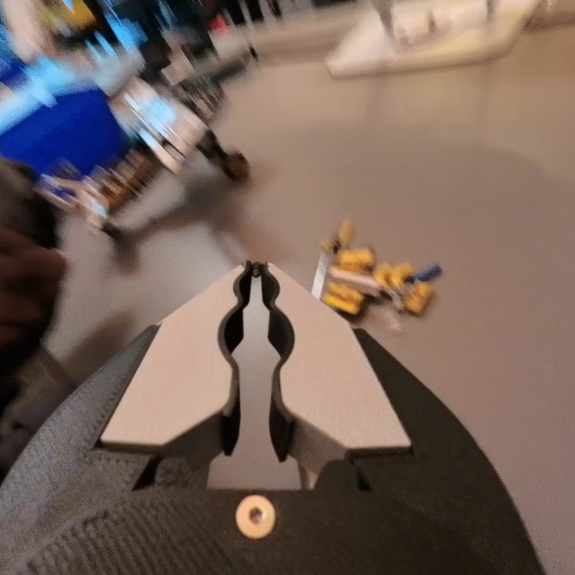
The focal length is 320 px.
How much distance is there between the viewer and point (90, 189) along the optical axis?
35.3 cm

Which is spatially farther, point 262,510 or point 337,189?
point 337,189

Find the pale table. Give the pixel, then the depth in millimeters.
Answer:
(456, 179), 283 millimeters

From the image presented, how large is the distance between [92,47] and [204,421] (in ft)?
15.581

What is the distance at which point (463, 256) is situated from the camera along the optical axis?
23.7 cm

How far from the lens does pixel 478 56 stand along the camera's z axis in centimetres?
38.7

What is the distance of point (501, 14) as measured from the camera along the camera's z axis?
1.389ft

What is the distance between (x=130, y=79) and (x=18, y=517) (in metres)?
0.979

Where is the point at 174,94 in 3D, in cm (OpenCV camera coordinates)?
(-13.3, -22.4, 36.6)

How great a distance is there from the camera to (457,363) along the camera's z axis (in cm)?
19.5

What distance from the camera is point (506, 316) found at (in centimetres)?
20.3

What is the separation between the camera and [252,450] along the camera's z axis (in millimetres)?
194

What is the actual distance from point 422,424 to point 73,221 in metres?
0.541

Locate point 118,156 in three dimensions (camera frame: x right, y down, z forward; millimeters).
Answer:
(-311, -239, 567)

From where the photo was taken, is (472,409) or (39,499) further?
(472,409)

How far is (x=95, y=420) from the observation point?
6.4 centimetres

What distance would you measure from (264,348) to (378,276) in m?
0.097
